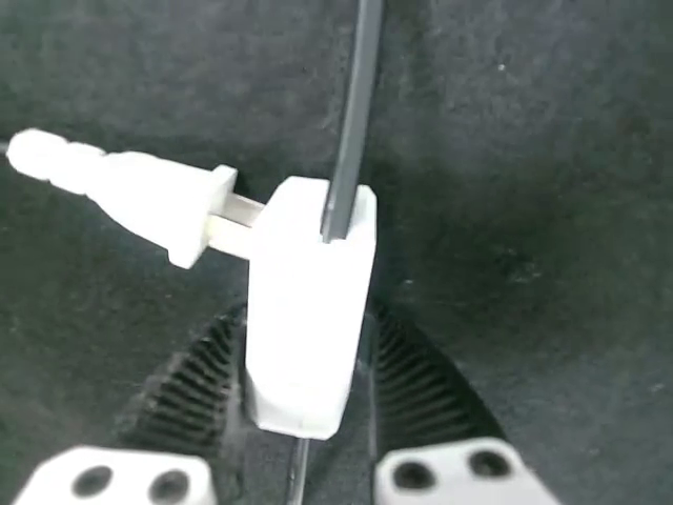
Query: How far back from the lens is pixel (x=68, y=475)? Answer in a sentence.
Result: Its depth is about 75 mm.
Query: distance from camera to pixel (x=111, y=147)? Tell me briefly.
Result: 108 mm or so.
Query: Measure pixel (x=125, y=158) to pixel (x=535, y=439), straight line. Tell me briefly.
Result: Close to 141 mm.
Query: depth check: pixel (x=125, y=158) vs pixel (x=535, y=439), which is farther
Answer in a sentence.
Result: I'd go with pixel (x=535, y=439).
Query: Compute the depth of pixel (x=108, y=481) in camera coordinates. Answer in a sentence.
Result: It's roughly 75 mm from the lens.
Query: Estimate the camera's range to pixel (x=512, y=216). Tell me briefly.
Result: Maybe 111 mm.
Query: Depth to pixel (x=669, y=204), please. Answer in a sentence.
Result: The depth is 107 mm.
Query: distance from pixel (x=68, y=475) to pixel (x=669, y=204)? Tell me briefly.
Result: Around 129 mm, point to point.
